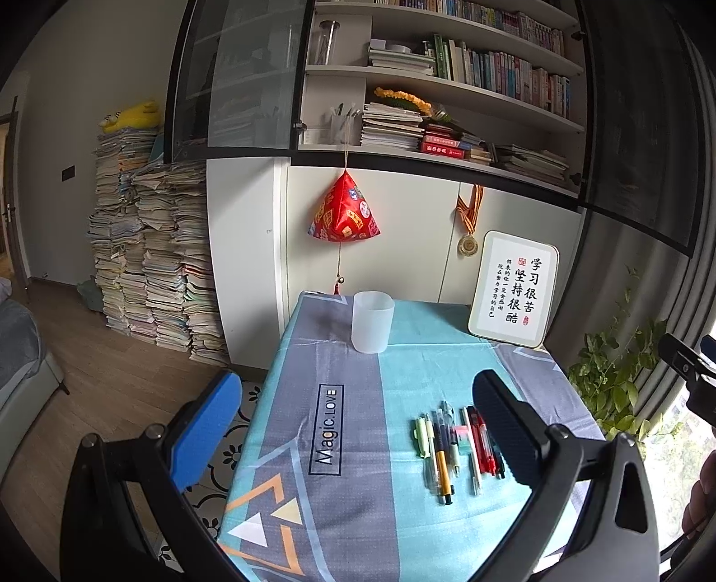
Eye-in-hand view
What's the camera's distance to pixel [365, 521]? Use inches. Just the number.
8.9
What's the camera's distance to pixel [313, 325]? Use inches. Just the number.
22.2
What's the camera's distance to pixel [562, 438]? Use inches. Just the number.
2.2
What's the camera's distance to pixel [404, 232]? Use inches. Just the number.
32.5
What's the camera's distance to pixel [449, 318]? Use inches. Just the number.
24.9
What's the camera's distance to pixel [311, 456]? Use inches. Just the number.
11.7
